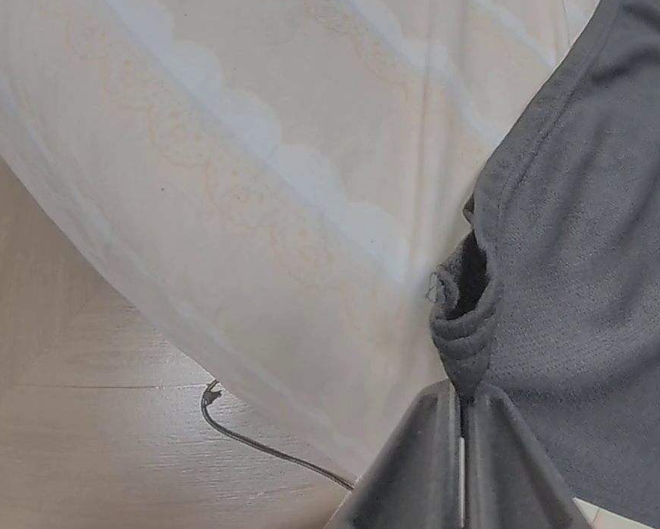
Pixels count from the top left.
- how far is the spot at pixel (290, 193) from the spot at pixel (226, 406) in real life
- 43.2cm.
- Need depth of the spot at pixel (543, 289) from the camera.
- 13.2cm.
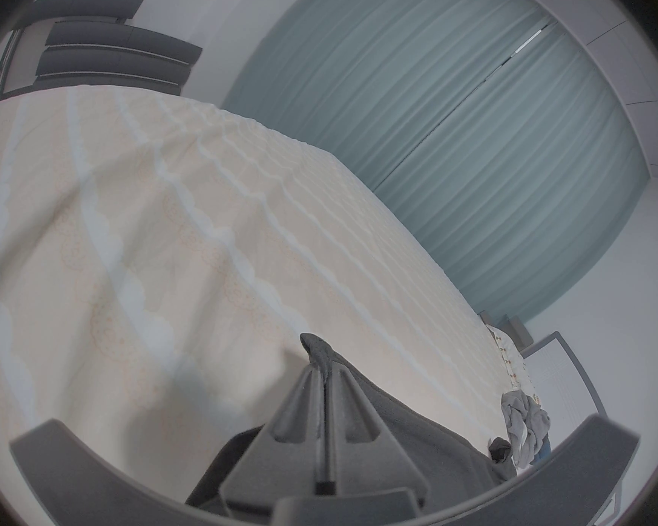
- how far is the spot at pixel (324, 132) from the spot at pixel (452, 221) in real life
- 111.9cm.
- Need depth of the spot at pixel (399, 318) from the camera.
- 25.8cm.
